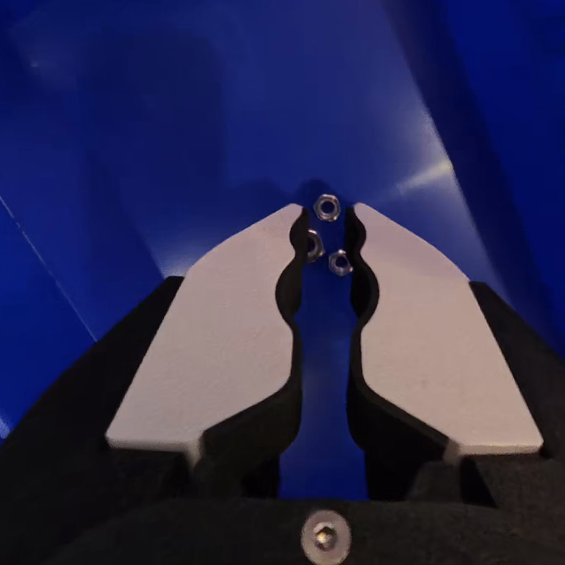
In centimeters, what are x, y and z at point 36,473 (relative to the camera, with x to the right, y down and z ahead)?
(-3.2, 2.5, 6.6)

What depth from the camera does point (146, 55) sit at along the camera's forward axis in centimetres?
15.6

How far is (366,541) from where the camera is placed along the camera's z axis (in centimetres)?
5.2

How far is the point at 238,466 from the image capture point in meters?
0.075

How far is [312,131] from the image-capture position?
158 millimetres

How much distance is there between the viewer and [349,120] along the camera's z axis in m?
0.154

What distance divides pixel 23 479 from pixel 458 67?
0.534ft

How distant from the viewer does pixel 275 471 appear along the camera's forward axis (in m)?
0.214

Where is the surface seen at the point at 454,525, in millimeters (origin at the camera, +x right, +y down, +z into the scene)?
(21, 28, 52)

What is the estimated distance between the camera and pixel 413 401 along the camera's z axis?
0.070 m

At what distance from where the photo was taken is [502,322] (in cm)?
8.2

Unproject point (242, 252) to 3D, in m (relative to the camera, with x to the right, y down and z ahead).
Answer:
(-0.008, -0.008, 0.105)

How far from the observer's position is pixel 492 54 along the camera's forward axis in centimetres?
11.9
